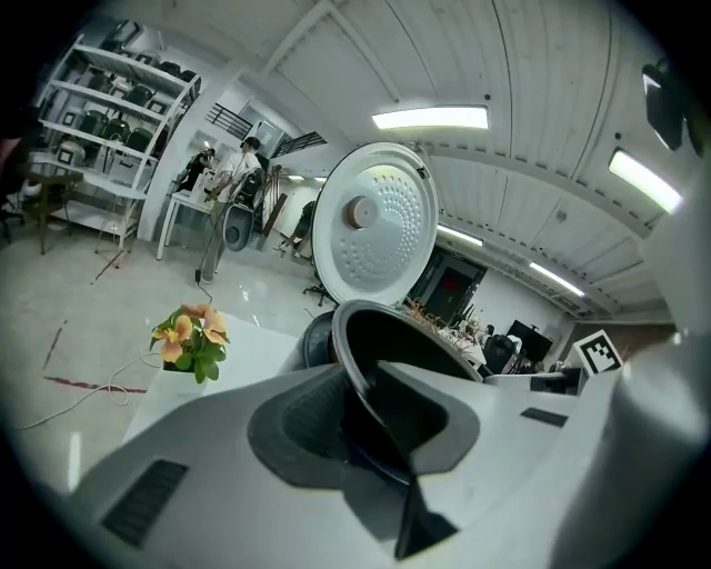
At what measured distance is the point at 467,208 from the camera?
9.048 ft

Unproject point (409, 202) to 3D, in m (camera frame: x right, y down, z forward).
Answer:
(0.084, -0.137, 0.263)

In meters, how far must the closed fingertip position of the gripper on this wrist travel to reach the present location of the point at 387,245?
0.20

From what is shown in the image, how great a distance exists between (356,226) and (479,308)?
17.241 ft

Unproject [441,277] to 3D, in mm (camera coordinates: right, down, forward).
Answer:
(2567, -183, 4981)

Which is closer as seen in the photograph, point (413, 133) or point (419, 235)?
point (419, 235)

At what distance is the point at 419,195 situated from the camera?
267 millimetres

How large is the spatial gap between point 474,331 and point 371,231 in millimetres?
3119

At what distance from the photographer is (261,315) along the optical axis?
1835 millimetres

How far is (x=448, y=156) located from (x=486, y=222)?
180.9 cm

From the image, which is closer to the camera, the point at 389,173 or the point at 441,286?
the point at 389,173

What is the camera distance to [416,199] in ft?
0.88

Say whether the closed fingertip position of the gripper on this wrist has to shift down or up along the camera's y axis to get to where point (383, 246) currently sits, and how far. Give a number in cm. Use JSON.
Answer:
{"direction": "up", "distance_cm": 11.3}

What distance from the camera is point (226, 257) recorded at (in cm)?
241.5

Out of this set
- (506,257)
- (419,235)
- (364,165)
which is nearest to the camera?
(364,165)

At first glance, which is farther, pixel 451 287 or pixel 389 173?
pixel 451 287

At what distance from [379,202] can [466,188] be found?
300.6 cm

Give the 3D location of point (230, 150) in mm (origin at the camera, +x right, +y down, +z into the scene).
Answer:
(-4458, -4571, 3993)

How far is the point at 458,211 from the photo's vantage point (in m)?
3.06

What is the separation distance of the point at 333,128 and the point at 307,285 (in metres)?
2.93

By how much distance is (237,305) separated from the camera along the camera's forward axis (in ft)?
5.57

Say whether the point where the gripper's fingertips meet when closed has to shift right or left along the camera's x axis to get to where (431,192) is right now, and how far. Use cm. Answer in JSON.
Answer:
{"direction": "right", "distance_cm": 12.3}

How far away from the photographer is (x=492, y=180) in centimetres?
173.1

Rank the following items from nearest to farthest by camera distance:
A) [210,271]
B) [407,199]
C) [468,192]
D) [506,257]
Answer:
[407,199] → [210,271] → [468,192] → [506,257]

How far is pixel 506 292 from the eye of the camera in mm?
3772

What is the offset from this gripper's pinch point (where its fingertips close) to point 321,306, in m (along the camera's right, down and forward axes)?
(-0.646, 0.331, 2.616)

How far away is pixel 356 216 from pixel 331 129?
3.35 metres
